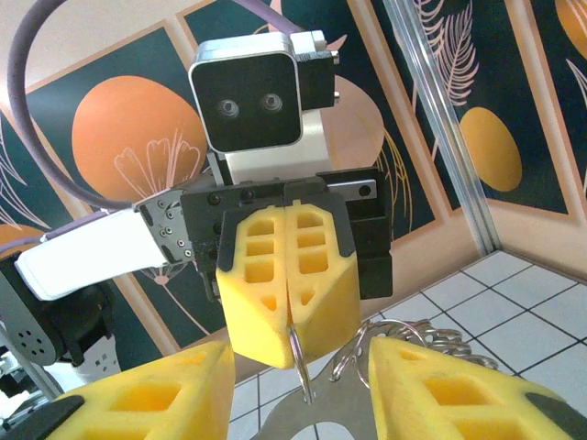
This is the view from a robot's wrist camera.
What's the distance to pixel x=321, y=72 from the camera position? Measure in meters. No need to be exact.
In camera coordinates, pixel x=321, y=72 has a depth of 0.15 meters.
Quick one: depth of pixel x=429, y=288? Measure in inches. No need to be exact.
The distance from the camera to pixel x=429, y=288 is 31 inches.
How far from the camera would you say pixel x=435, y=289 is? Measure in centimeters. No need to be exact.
Pixel x=435, y=289 sits 78 centimeters from the camera.
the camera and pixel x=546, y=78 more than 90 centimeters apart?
no
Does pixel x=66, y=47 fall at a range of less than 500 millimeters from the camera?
no
